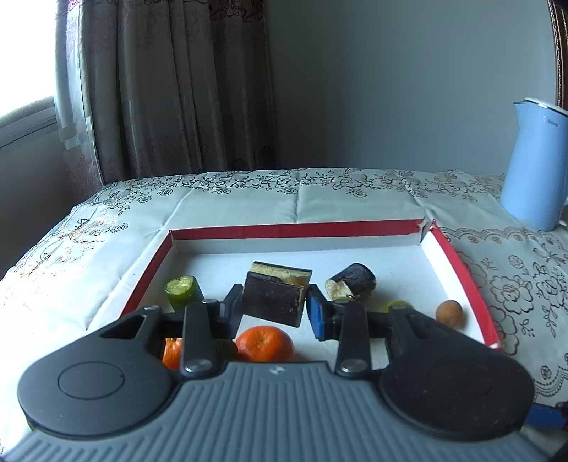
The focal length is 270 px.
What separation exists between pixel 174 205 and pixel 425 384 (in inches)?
17.34

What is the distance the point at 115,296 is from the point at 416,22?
120.7cm

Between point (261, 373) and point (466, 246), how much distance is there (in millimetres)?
350

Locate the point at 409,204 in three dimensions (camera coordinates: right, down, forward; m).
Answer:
(0.215, -0.035, 0.394)

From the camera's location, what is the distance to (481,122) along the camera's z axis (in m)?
0.74

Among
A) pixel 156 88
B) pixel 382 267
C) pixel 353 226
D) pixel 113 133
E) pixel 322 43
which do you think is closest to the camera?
pixel 382 267

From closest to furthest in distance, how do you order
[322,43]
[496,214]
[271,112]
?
[496,214] < [322,43] < [271,112]

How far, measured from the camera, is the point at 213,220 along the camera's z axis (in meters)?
0.38

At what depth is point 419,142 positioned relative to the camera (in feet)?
3.04

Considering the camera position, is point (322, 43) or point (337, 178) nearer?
point (337, 178)

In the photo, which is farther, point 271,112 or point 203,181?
point 271,112

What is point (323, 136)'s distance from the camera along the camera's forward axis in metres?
1.12

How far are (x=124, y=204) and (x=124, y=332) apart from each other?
0.45m

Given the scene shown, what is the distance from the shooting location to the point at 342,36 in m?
0.86

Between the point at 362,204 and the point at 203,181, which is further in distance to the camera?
the point at 203,181

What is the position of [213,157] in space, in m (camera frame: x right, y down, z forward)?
(-0.226, -0.244, 0.899)

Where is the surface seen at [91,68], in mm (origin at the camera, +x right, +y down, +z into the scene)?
(-464, -393, 450)

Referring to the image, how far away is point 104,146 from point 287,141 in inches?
33.21

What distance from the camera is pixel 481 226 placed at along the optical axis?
329 millimetres

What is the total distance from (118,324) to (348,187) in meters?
0.43

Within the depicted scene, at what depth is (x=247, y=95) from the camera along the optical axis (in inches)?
40.59

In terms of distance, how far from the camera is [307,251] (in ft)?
1.00

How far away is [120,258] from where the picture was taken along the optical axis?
31.4 centimetres
